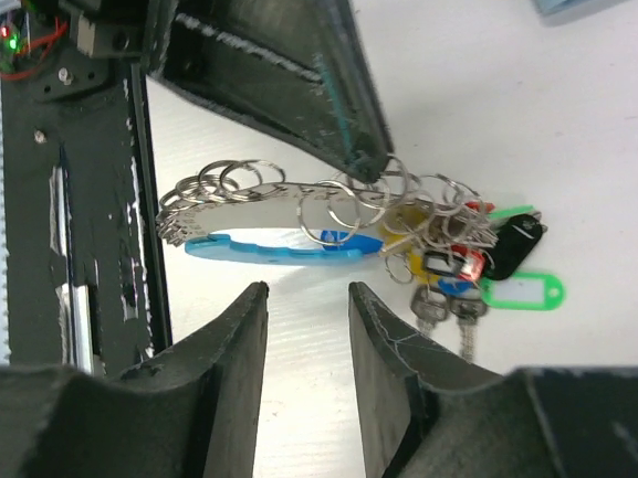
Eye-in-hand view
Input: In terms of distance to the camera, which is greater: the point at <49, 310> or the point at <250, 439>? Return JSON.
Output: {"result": "point at <49, 310>"}
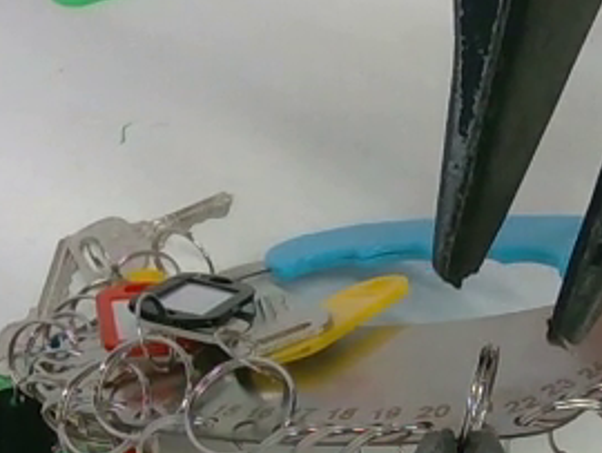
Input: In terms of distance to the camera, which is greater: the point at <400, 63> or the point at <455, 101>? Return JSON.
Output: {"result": "point at <400, 63>"}
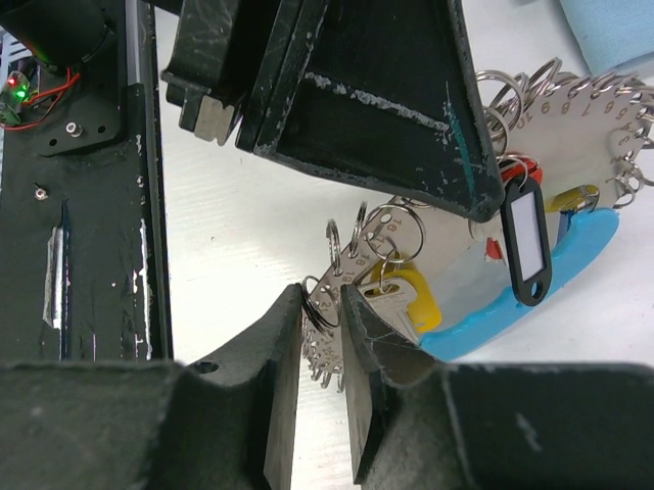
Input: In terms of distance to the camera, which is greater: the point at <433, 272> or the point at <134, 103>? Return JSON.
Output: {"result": "point at <134, 103>"}
